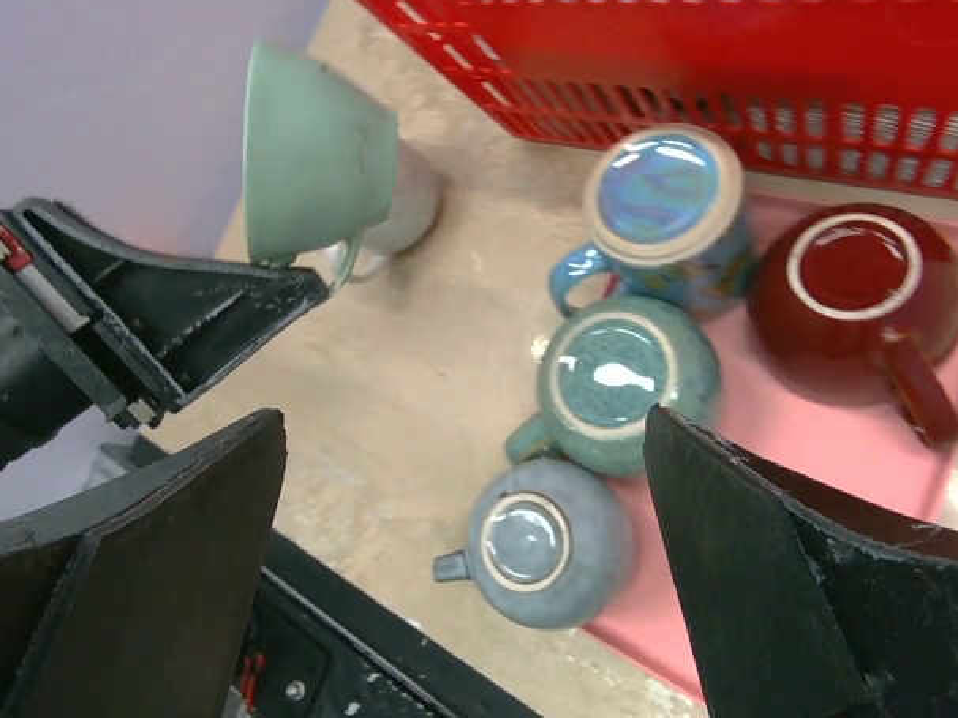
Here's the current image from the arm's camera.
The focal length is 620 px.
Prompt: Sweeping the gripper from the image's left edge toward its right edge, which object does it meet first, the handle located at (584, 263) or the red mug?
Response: The handle

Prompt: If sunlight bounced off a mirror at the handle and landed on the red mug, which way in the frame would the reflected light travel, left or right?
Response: Right

